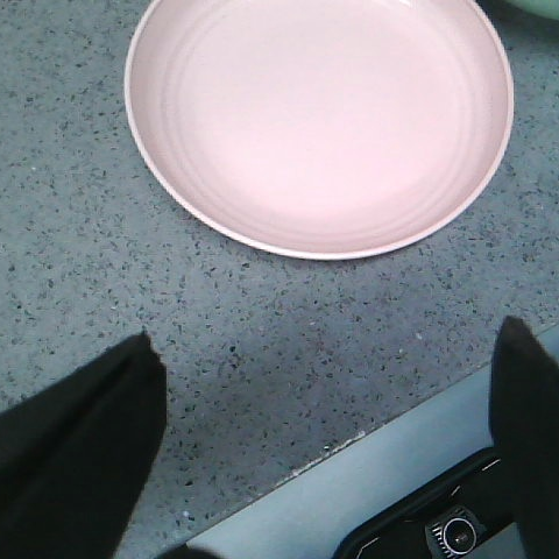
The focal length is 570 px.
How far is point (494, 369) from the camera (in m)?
0.115
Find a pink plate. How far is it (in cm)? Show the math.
Location: (322, 128)
Endpoints: (132, 129), (509, 129)
Apparent size = 509 - 132 = 377 px
Real size ≈ 18.7 cm
Depth = focal length × real size / apparent size = 570 × 18.7 / 377 = 28.3 cm
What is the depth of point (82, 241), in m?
0.282
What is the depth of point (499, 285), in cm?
29.1
